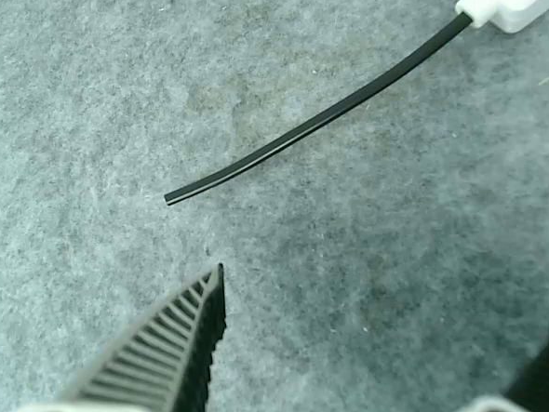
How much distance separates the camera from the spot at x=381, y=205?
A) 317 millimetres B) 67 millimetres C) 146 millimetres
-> C
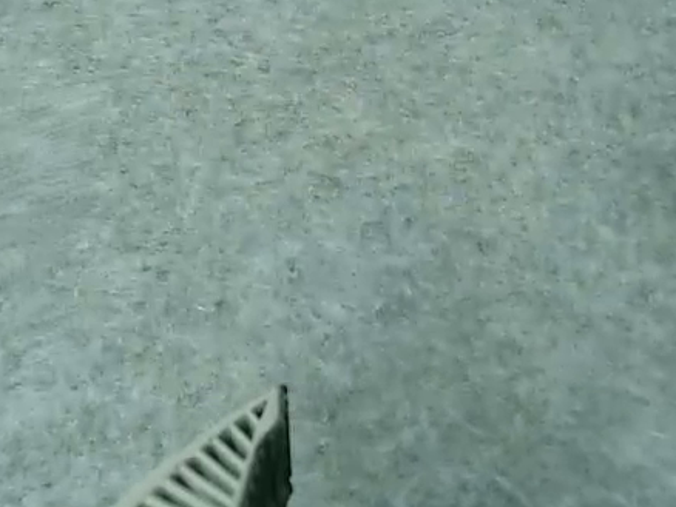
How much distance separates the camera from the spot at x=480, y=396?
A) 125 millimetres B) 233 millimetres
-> B
